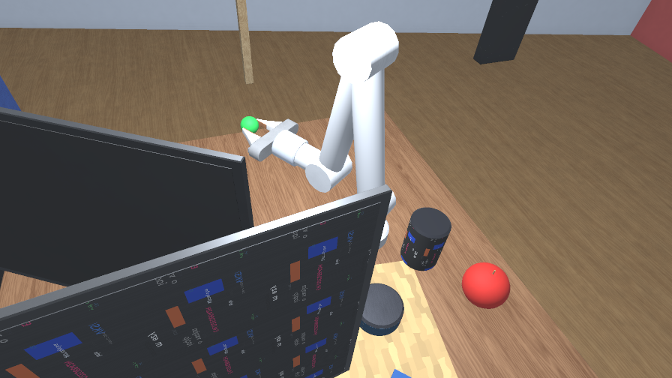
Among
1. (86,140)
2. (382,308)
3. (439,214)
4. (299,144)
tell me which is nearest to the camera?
(86,140)

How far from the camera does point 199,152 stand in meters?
0.309

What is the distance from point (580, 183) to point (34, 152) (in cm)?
235.1

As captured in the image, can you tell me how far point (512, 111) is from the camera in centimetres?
255.3

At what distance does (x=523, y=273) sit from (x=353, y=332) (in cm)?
144.1

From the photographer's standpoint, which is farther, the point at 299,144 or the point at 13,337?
the point at 299,144

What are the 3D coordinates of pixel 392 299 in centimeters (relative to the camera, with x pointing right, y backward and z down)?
(9.8, -66.7, 19.1)

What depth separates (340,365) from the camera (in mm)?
505

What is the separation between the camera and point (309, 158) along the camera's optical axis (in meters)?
0.782

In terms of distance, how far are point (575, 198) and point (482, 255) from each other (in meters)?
1.531

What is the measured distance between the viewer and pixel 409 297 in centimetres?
71.1

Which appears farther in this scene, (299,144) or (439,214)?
(299,144)

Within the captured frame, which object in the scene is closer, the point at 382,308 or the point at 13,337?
the point at 13,337

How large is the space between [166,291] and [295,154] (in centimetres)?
56.1

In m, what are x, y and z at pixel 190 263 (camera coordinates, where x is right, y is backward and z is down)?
(-0.090, -0.239, 0.046)

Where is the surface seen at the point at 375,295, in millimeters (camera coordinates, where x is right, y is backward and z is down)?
(68, -671, 184)

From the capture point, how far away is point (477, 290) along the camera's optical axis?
667 millimetres

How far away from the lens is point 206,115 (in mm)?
2298

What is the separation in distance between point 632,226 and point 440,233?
1744 millimetres

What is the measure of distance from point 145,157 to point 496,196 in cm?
191.5

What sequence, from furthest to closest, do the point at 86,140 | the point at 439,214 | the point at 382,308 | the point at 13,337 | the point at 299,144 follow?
1. the point at 299,144
2. the point at 439,214
3. the point at 382,308
4. the point at 86,140
5. the point at 13,337

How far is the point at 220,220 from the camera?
14.32 inches

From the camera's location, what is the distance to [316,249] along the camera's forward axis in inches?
11.53
